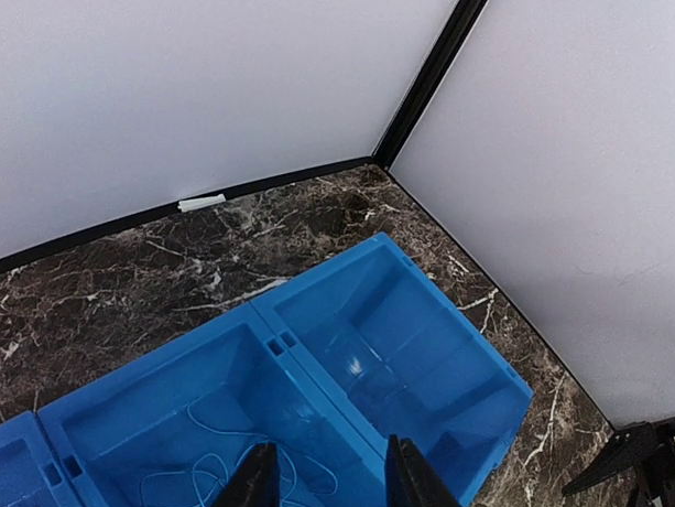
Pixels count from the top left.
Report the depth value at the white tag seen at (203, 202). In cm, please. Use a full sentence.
The camera sees the white tag seen at (203, 202) at a depth of 45.4 cm.
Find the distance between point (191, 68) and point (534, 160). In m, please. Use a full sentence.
Measured in 3D, the distance from point (191, 68) to point (534, 160) is 0.493 m.
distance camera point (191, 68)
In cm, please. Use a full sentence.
From the lens, point (191, 68) is about 32.1 cm away.
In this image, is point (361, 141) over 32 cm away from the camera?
yep
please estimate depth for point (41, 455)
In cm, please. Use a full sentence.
The depth of point (41, 455) is 12.7 cm.
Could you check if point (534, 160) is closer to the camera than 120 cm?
yep
